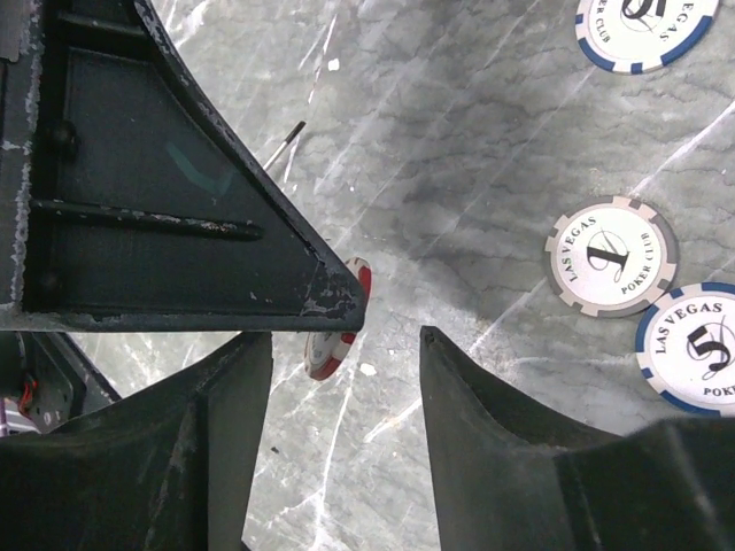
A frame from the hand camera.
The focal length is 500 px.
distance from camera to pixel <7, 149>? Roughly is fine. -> 9cm or so.
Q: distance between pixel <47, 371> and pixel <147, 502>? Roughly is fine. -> Looks like 41cm.
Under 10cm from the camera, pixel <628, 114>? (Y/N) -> N
